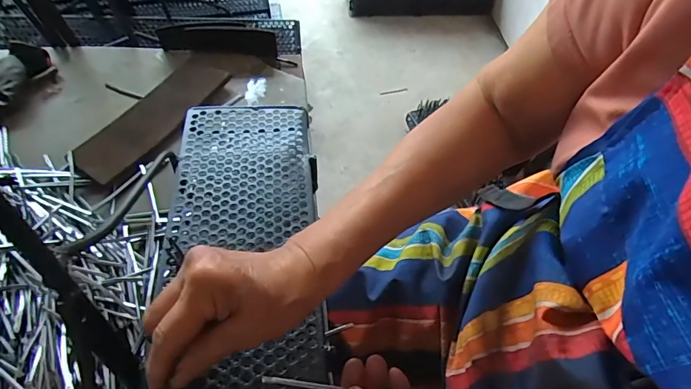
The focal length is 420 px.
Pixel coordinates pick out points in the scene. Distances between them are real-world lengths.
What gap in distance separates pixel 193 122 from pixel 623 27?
0.432 m

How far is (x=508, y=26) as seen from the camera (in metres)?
1.570

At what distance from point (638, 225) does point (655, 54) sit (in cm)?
8.2

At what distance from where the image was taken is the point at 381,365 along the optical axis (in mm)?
317

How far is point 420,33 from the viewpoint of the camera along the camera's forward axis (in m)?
1.669

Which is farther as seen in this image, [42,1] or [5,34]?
[5,34]

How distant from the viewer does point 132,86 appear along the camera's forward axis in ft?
2.143

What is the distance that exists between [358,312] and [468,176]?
21.5 centimetres

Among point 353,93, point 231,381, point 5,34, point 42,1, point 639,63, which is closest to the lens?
point 639,63

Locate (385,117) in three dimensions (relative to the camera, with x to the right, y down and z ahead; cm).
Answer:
(13.2, -25.4, 140.4)

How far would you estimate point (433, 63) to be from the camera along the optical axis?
1.526 m

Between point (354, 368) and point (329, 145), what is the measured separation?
1037 mm

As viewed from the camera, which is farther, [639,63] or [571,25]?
[571,25]

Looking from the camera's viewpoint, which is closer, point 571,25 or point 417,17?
point 571,25

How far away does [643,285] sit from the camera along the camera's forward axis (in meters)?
0.175

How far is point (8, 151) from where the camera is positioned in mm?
573

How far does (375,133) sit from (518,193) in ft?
3.000

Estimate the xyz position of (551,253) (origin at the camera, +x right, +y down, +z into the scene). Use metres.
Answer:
(0.145, 0.041, 0.299)

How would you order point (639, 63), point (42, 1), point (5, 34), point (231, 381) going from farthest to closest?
1. point (5, 34)
2. point (42, 1)
3. point (231, 381)
4. point (639, 63)

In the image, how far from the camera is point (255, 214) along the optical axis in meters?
0.430

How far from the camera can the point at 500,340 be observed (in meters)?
0.330

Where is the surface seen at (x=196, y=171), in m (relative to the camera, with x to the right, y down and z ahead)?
(-0.161, -0.024, 0.458)

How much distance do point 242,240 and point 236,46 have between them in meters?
0.437
